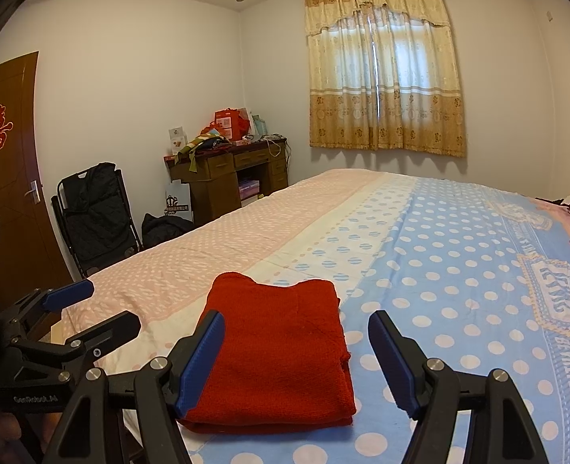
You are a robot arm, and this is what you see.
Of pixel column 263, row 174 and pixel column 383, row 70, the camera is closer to pixel column 383, row 70.
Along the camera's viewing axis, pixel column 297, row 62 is 2.12m out.
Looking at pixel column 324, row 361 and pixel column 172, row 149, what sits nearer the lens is pixel column 324, row 361.
